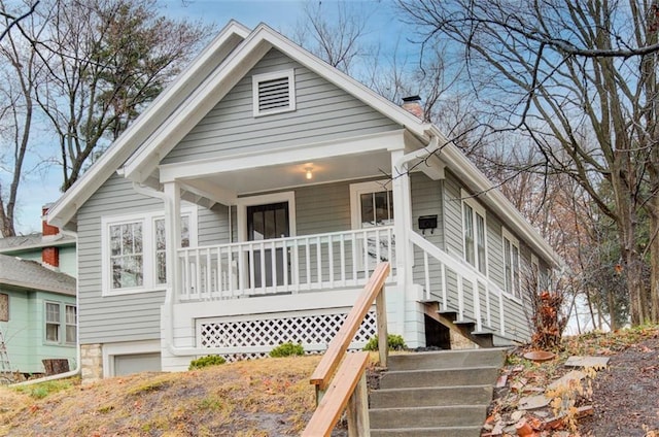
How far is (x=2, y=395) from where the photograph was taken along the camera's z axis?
10688mm

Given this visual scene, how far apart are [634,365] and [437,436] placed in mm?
2093

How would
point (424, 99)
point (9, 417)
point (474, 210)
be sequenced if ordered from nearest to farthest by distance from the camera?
point (9, 417) < point (474, 210) < point (424, 99)

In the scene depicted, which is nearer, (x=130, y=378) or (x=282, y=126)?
(x=130, y=378)

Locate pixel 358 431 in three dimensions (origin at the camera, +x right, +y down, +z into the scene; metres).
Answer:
(0.19, 1.40, 5.41)

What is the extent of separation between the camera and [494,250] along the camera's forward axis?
55.0 ft

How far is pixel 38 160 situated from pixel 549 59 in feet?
57.3

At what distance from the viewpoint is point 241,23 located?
16.0 m

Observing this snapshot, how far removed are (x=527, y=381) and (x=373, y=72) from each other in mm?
21131

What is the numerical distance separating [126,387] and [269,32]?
5.73 m

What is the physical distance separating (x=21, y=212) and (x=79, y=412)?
21253mm

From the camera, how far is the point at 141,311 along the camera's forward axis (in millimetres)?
15570

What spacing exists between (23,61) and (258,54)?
1557 cm

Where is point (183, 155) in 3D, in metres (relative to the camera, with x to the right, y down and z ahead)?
(-2.27, -0.99, 12.80)

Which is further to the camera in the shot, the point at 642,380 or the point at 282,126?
the point at 282,126

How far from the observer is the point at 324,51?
2745 centimetres

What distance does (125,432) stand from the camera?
26.3 feet

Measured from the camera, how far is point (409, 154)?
11.5 meters

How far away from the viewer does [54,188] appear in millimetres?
27531

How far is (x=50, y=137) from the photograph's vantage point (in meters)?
26.5

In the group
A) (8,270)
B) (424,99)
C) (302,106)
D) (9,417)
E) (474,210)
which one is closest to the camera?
(9,417)

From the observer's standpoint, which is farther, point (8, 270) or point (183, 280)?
point (8, 270)

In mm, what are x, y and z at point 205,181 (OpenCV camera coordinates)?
(-2051, -604, 13586)
